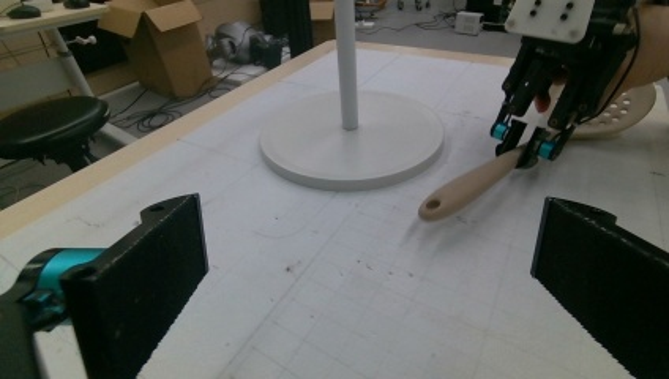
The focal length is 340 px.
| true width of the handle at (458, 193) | 21 mm. |
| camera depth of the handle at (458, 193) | 271 mm. |
